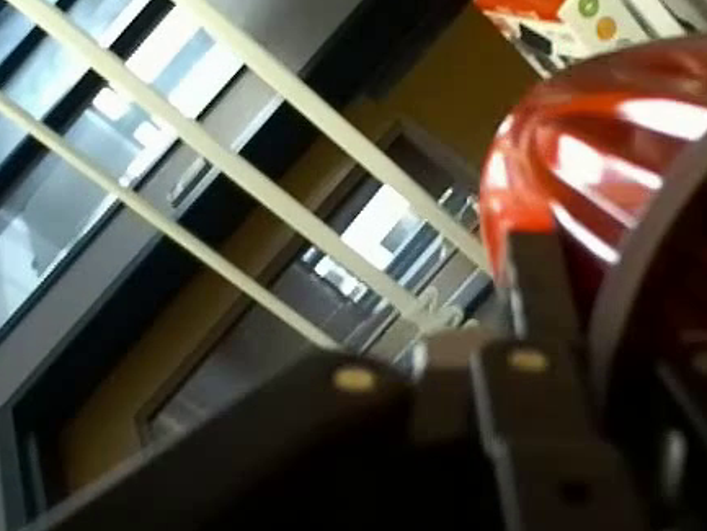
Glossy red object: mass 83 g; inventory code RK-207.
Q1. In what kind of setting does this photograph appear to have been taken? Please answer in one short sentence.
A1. It appears to have been taken indoors, in a room with yellowish walls and bright, window-like panes.

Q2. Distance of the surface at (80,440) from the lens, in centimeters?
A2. 396.5 centimetres

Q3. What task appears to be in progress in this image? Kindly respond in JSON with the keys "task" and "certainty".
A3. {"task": "handling or approaching a glossy red object with a gripper near a pale rack-like structure", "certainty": "low"}

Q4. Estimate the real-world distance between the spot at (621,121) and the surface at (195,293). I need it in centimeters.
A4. 406.8 centimetres

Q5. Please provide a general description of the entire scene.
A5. The view is tilted and shows a dark gripper mechanism in the foreground beside a shiny, ridged red object. Several cream-coloured rods run diagonally across the image. Behind them are yellowish walls, dark frames and bright panes.

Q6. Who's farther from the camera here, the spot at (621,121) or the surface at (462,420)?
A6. the spot at (621,121)

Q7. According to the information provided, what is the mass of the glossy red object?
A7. 83 g

